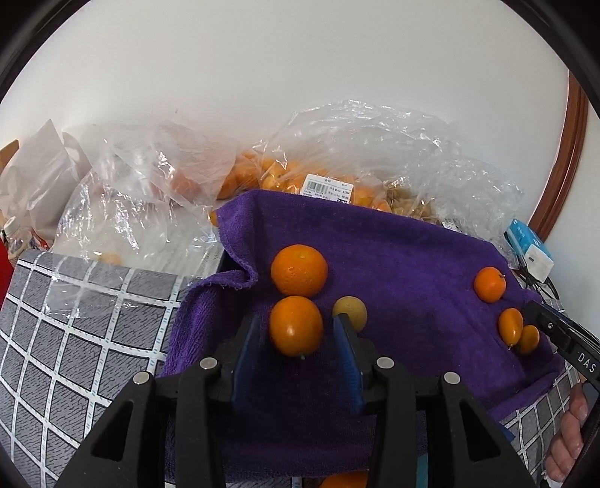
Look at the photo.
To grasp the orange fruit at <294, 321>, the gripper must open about 2.9 cm.
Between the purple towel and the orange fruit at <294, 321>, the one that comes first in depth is the orange fruit.
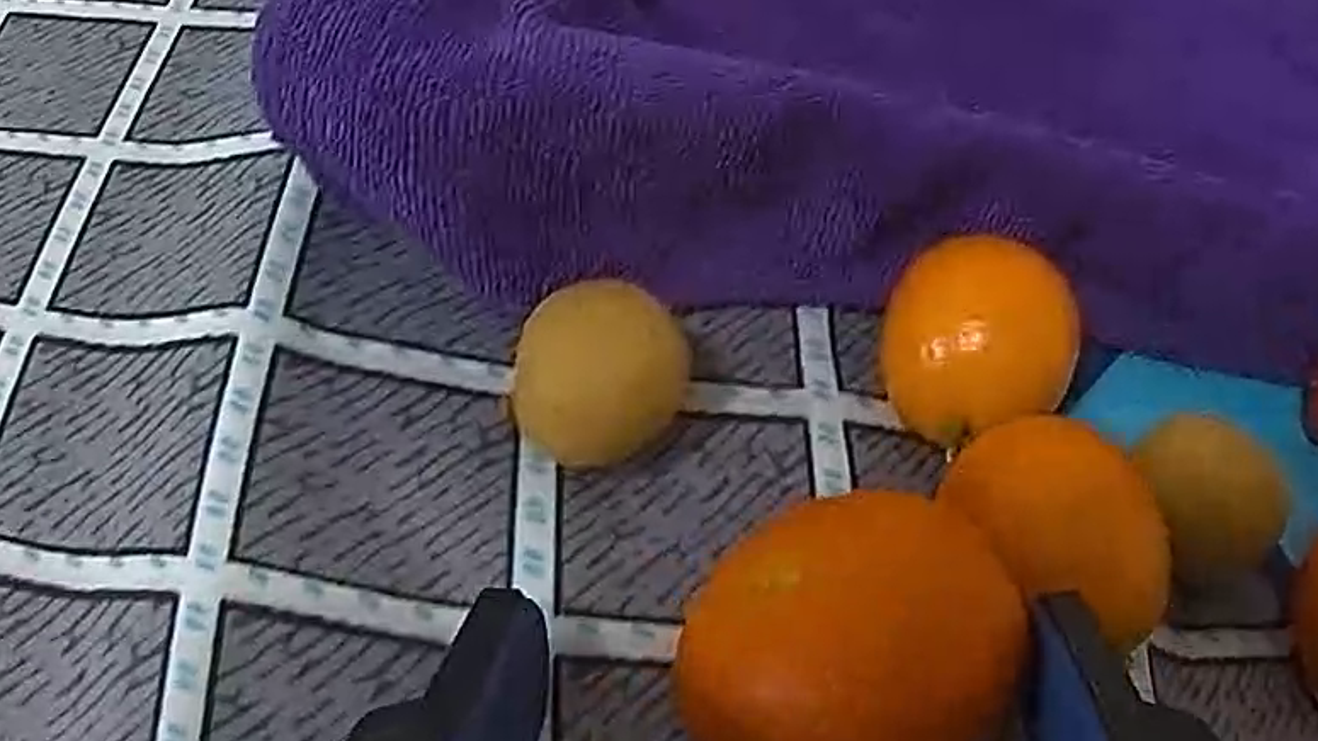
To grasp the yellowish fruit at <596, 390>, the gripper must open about 2.3 cm.
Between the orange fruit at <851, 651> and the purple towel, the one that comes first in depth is the orange fruit.
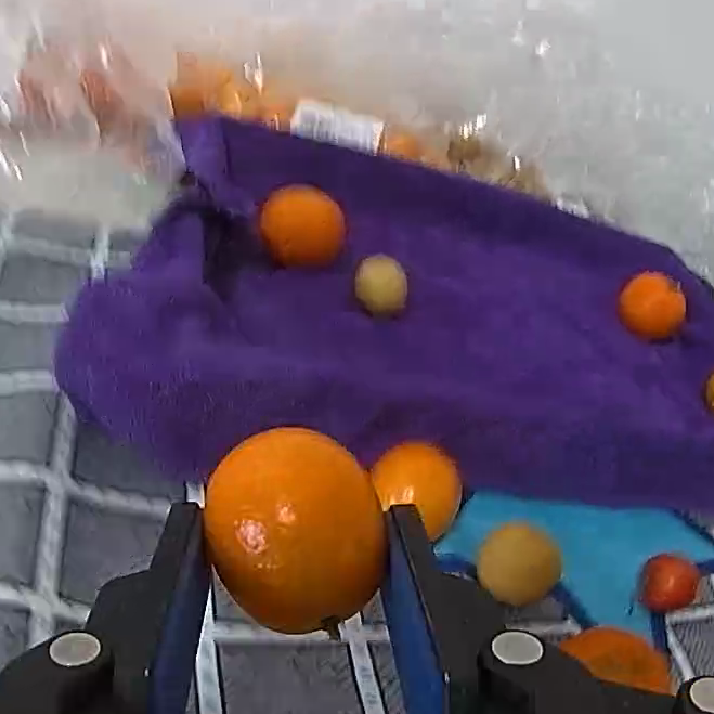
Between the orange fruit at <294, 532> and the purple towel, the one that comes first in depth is the orange fruit.
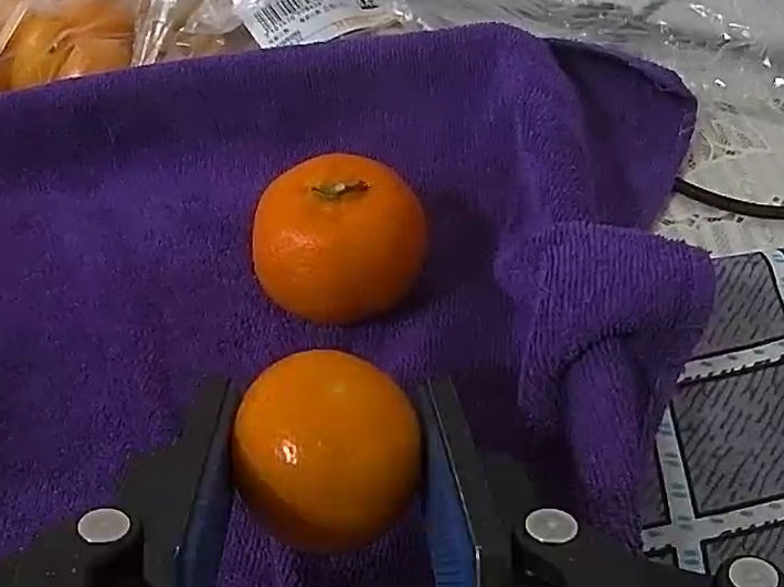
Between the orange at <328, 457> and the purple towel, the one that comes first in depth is the orange.
